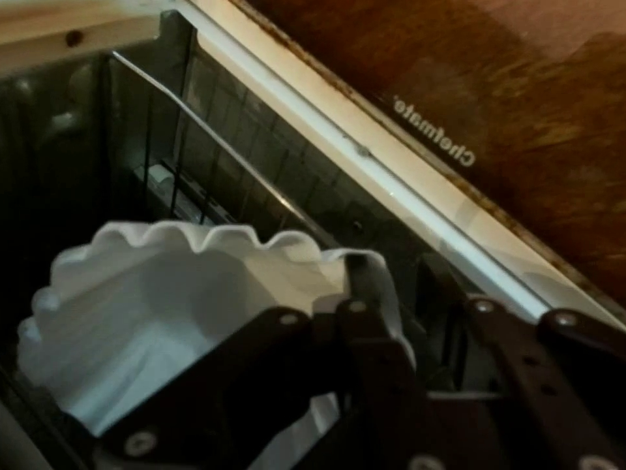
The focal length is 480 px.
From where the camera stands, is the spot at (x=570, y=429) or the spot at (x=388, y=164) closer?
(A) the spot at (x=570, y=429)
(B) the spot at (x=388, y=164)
(A)
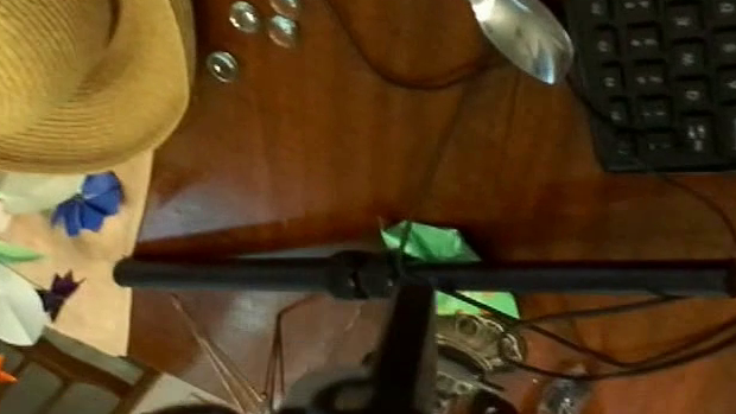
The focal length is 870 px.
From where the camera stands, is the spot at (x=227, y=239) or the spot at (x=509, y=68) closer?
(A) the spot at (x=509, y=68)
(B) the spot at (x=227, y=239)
(A)
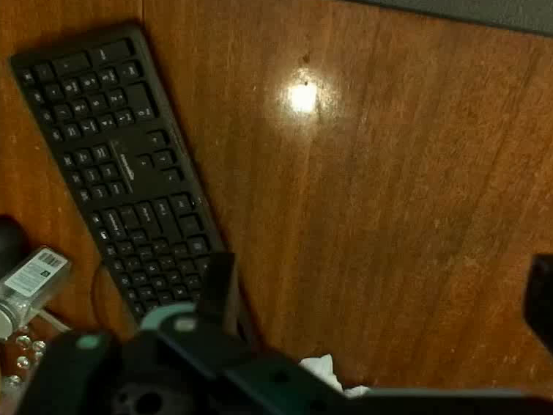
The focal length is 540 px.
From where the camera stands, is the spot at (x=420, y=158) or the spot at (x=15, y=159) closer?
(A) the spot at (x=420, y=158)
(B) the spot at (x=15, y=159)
(A)
